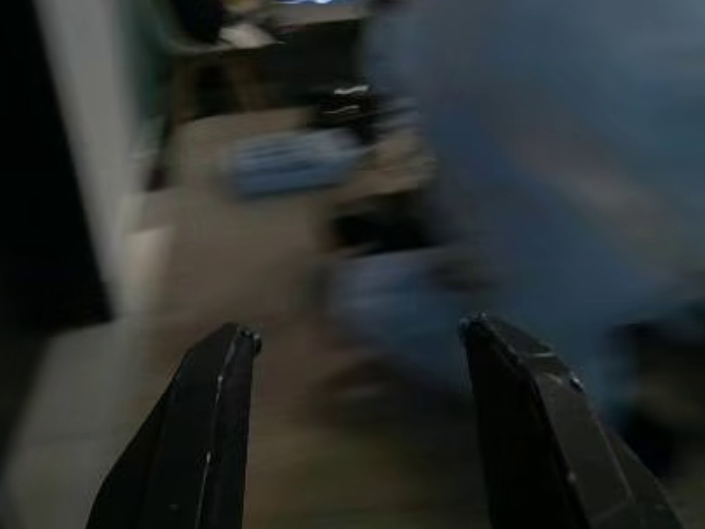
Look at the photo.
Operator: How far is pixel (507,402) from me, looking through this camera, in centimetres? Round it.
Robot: It's about 9 centimetres away.
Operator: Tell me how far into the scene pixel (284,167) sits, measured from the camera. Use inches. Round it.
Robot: Around 20 inches.
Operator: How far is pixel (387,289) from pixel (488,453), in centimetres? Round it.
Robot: Approximately 21 centimetres.
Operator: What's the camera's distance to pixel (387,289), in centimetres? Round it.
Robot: It's roughly 31 centimetres from the lens.
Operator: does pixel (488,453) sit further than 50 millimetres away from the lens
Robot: yes
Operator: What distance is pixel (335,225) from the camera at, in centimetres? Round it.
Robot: Close to 43 centimetres.
